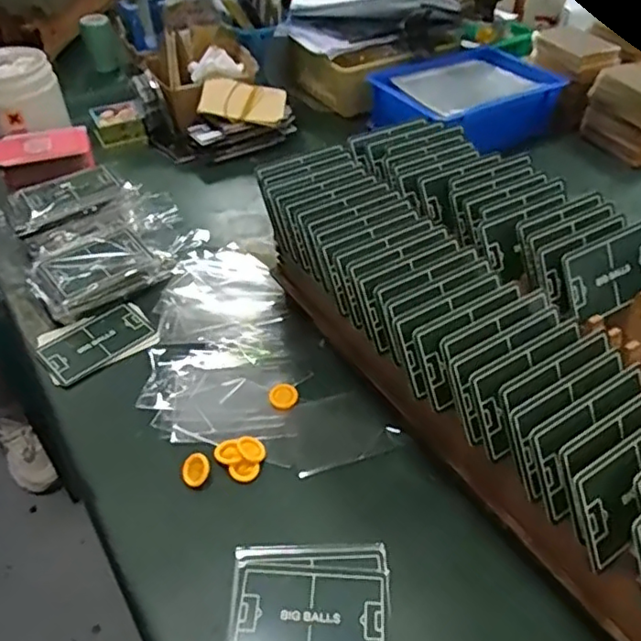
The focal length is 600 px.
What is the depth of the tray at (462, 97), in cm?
72.9
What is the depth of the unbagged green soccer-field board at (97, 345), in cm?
49.0
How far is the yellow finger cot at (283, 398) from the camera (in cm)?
44.2
